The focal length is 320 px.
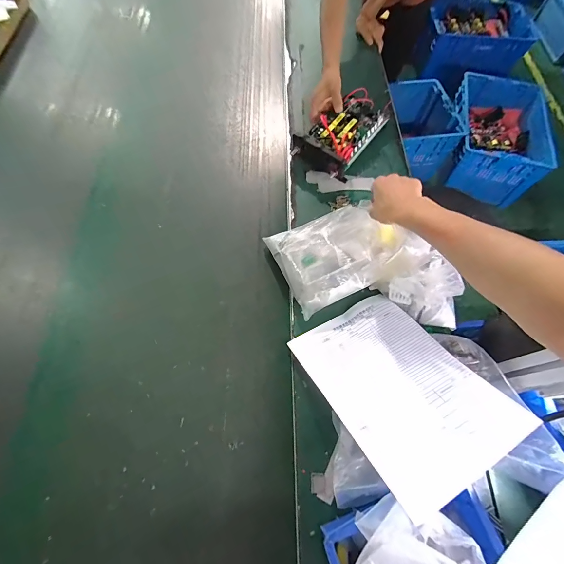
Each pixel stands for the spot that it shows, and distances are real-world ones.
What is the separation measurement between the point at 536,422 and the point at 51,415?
0.686m

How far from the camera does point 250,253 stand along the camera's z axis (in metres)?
0.630

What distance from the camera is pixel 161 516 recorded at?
1.486 ft

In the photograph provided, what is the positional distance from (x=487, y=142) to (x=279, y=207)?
1.462 meters

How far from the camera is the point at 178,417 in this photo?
50.8 centimetres

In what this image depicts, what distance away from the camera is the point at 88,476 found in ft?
1.538

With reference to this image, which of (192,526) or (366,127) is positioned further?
(366,127)

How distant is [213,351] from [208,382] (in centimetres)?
4.9

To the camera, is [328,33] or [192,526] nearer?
[192,526]

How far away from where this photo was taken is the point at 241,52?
2.946 feet

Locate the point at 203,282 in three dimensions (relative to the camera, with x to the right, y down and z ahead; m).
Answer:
(-0.146, 0.000, 0.596)

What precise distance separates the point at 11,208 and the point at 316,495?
31.71 inches

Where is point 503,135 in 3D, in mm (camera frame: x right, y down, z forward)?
(1102, -727, 1592)

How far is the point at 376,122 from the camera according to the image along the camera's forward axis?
2.437 feet

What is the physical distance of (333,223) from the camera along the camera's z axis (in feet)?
2.005

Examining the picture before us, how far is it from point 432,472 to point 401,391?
0.108 m

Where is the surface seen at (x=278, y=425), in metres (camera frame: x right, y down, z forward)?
(-0.006, 0.237, 0.529)

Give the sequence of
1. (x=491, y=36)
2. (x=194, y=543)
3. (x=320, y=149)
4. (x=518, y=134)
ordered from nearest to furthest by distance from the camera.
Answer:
(x=194, y=543) < (x=320, y=149) < (x=518, y=134) < (x=491, y=36)

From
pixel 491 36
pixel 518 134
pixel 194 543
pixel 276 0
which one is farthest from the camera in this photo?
pixel 491 36

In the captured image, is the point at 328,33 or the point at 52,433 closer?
the point at 52,433

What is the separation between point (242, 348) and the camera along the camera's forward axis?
0.559 meters

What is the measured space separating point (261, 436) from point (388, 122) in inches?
28.82

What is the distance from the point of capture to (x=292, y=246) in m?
0.586
